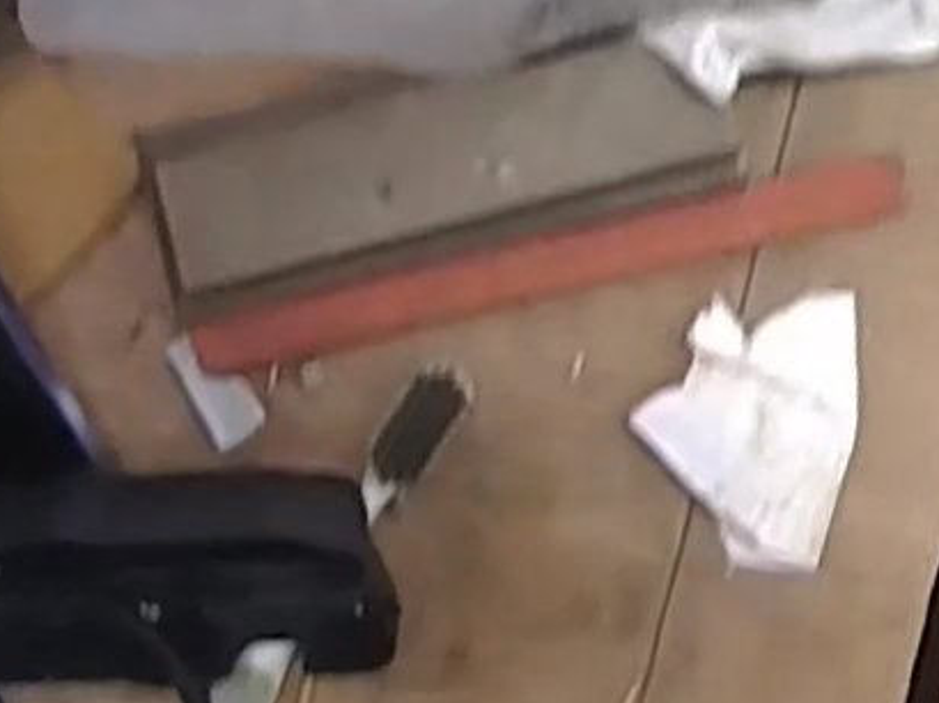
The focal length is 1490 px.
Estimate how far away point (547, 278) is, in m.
0.292
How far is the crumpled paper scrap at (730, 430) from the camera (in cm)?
30.1
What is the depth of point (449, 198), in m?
0.278
